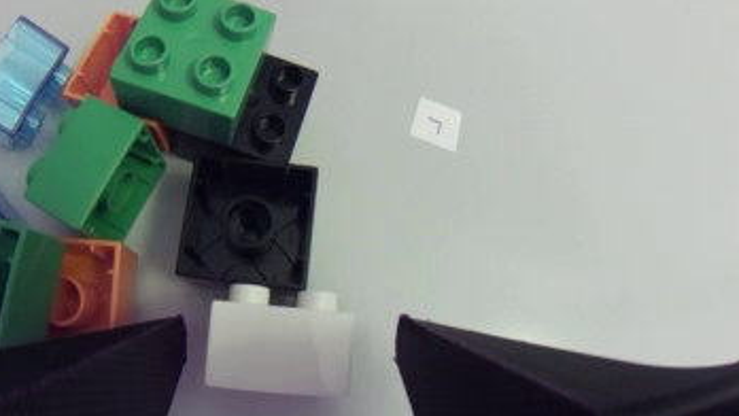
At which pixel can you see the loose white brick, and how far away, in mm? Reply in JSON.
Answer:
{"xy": [279, 349], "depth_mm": 100}

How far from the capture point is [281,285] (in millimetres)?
112

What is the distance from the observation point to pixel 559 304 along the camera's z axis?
0.492ft

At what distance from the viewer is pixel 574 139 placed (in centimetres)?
16.9

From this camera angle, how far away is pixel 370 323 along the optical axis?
5.34 inches

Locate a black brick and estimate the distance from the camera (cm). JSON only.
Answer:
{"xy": [247, 228], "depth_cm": 11.8}

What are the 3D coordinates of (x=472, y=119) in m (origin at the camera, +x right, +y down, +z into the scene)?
(0.036, -0.030, 0.161)

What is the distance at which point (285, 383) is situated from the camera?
0.10m

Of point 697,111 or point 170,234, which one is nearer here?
point 170,234

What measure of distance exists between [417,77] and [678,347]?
14.5 centimetres

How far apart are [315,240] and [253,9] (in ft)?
0.22

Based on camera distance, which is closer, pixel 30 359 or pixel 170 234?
pixel 30 359

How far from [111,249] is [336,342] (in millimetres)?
58

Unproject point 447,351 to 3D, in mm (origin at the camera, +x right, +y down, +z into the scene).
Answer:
(15, 27, 90)

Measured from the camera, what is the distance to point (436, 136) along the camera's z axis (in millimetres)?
156

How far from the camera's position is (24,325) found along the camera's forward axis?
0.08 metres

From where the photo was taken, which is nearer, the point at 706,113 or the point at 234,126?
the point at 234,126

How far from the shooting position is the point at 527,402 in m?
0.06
